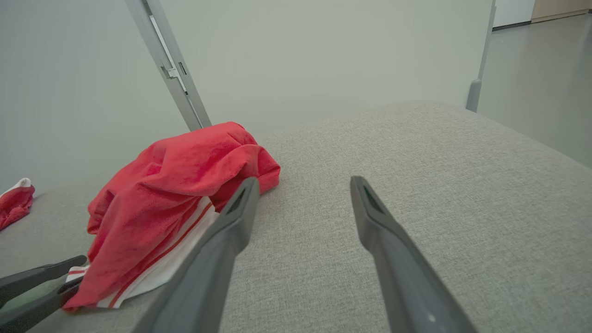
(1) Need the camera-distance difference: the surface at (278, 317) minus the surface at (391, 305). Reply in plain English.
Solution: Approximately 10.2cm.
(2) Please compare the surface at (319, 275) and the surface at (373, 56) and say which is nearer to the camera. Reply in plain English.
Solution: It's the surface at (319, 275).
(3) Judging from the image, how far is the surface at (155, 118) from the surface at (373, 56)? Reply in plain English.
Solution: ~70.4cm
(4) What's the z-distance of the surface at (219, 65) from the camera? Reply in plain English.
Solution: I'd estimate 65.5cm.
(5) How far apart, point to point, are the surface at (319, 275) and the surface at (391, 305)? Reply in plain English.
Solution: roughly 13.0cm
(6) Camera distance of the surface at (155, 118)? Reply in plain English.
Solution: It's about 70.5cm away.
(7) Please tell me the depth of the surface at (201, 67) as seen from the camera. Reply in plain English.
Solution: 65.2cm, roughly.
